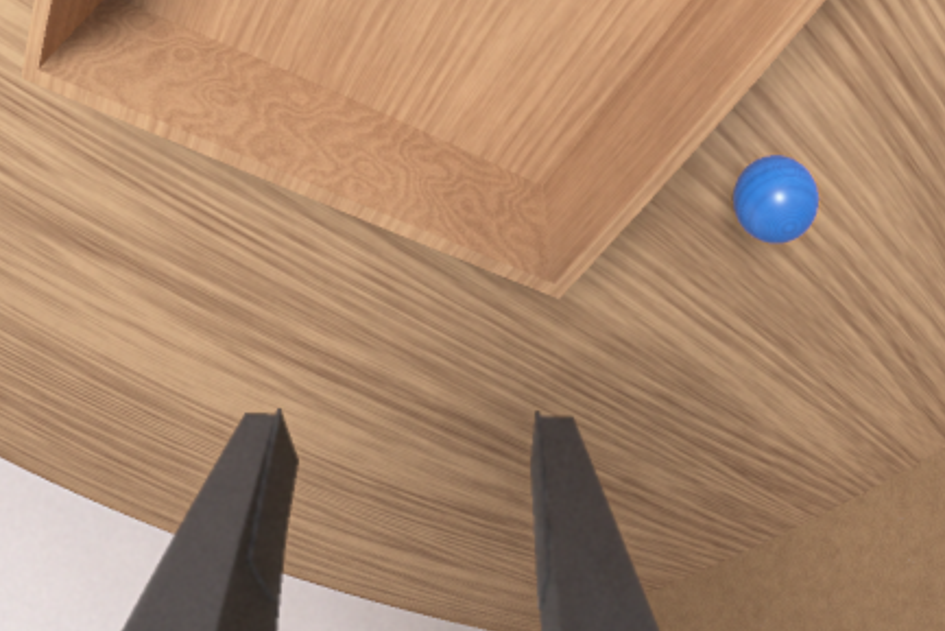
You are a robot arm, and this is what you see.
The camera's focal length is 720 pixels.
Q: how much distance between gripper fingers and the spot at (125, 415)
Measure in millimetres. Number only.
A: 430
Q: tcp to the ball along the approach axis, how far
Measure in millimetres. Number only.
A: 167
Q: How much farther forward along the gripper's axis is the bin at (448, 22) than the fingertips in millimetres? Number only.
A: 196
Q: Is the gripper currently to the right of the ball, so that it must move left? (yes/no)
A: no
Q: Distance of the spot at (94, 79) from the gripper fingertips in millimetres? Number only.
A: 184
